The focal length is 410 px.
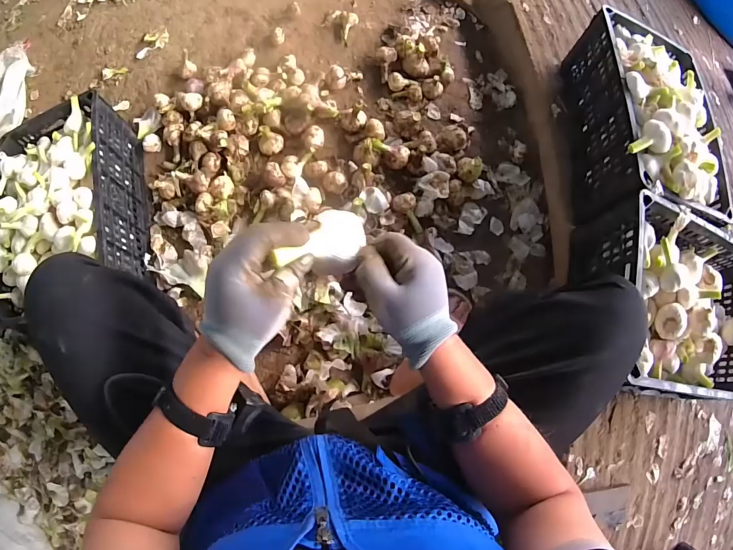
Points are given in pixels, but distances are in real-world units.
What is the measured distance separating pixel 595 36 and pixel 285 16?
78.6cm

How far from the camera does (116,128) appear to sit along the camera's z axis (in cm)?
69.0

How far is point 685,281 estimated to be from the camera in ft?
1.767

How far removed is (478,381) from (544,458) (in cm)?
10.5

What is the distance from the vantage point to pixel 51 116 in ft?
1.946

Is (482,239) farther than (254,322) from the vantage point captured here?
Yes

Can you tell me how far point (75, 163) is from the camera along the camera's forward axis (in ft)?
1.866

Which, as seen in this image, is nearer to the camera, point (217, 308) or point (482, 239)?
point (217, 308)

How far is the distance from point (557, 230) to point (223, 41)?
0.922m

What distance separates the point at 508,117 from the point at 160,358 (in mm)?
929

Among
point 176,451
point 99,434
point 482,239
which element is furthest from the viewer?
point 482,239

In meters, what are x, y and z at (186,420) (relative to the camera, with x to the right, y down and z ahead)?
(-0.154, 0.129, 0.312)

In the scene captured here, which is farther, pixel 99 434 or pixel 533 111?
pixel 533 111

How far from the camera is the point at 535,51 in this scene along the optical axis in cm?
83.6

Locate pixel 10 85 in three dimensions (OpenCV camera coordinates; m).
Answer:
(-0.960, -0.512, 0.688)

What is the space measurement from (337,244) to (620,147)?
58.7cm

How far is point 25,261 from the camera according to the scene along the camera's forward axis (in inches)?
20.17

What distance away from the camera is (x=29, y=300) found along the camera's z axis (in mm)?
343

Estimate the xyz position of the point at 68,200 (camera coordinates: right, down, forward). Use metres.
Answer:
(-0.510, -0.124, 0.550)

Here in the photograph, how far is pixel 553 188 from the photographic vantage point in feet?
2.630

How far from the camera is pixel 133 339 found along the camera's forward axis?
15.00 inches

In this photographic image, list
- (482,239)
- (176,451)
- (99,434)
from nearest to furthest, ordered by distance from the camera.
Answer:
1. (176,451)
2. (99,434)
3. (482,239)

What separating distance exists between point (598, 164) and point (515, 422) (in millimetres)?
584
